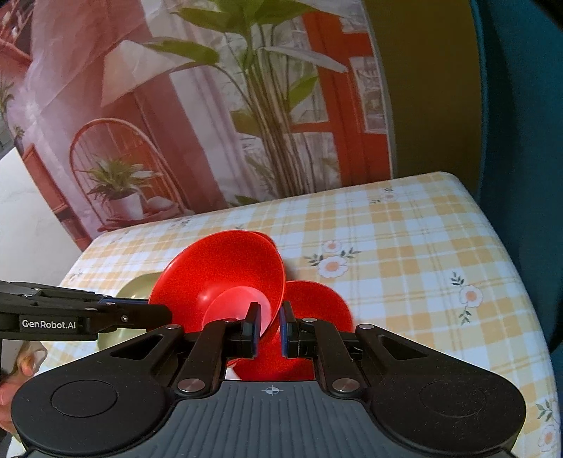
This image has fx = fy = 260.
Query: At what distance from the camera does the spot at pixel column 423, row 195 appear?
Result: ~38.9 cm
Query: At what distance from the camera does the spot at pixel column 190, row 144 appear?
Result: ~55.6 cm
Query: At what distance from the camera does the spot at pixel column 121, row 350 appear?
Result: ~6.7 cm
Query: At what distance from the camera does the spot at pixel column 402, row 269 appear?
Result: ~29.6 cm
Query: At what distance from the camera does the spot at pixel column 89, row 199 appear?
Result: ~75.9 cm
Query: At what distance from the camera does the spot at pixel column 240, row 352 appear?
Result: ~9.2 cm
